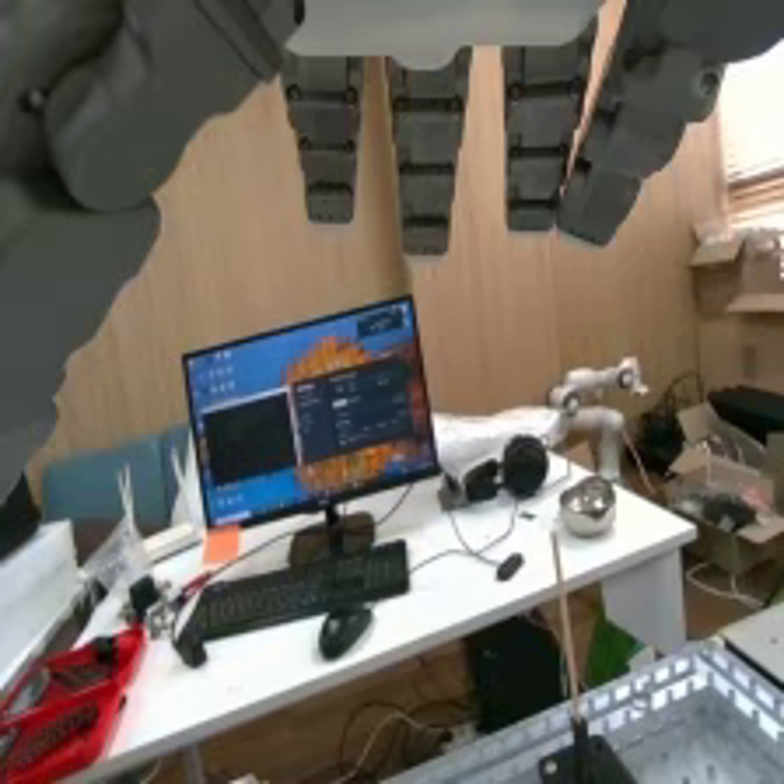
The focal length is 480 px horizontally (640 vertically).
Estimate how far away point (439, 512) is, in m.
1.168
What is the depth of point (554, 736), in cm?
48.2
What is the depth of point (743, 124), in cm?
297.3
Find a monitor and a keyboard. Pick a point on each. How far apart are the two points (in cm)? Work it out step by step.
Monitor: at (330, 411), depth ≈ 111.7 cm
Keyboard: at (225, 607), depth ≈ 96.0 cm
Gap in the image plane ≈ 34.9 cm
Depth gap = 111.7 - 96.0 = 15.7 cm
Straight-line distance = √(gap in the image plane² + depth gap²) = √(34.9² + 15.7²) = 38.3 cm
